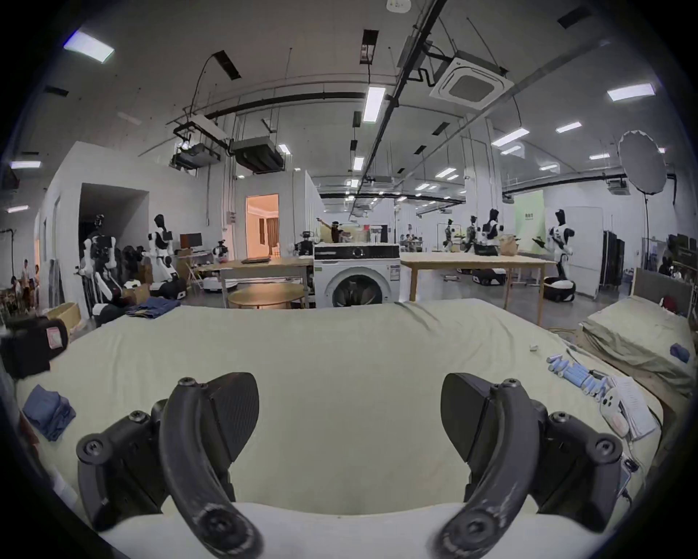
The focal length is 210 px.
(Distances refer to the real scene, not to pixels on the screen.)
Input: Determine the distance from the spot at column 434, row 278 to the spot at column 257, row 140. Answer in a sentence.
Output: My estimate is 5.59 m.
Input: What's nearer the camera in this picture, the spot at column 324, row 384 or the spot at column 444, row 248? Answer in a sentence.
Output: The spot at column 324, row 384 is closer to the camera.
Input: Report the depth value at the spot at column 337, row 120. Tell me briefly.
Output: About 5.96 m from the camera.
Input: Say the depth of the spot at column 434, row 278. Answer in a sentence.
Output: It's 4.63 m away.
